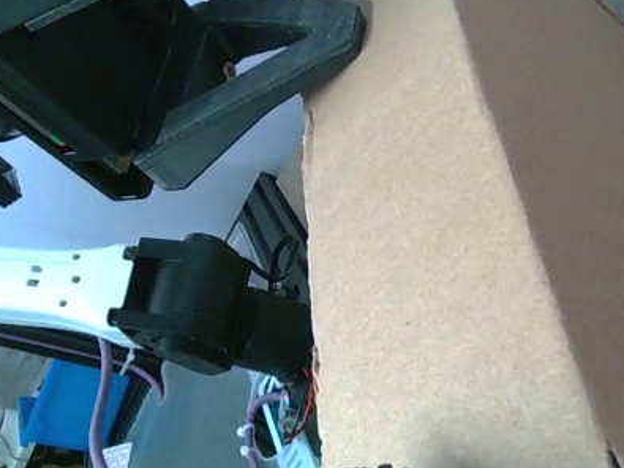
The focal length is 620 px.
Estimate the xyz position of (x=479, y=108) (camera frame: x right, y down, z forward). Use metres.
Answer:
(0.032, -0.024, 0.118)

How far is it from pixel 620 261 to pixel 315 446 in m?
0.376

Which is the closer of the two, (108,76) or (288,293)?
(108,76)

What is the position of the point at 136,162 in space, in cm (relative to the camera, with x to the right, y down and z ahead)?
(-5.3, -2.2, 19.7)

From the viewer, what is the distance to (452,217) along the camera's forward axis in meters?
0.114

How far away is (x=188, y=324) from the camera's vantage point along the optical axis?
40.9 cm

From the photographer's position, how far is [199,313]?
414 millimetres

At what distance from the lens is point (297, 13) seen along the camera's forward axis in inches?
7.34

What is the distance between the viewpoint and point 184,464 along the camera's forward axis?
0.660 metres

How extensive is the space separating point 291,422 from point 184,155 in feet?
1.045

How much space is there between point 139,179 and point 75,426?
795mm

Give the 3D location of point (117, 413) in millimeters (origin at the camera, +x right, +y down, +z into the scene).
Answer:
(-291, 271, 934)

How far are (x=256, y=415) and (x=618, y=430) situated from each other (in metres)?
0.497

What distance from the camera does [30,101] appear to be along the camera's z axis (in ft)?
0.579

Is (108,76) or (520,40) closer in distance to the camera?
(520,40)

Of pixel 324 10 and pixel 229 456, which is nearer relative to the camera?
pixel 324 10

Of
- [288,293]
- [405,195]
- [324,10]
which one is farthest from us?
[288,293]

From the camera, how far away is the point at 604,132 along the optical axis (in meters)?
0.152

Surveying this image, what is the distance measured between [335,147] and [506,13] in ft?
0.189

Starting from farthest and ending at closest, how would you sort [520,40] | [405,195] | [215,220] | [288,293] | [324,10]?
[215,220]
[288,293]
[324,10]
[520,40]
[405,195]

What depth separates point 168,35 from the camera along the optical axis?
0.702 feet

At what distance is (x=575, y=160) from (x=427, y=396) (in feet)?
0.203

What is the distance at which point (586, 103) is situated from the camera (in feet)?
0.521
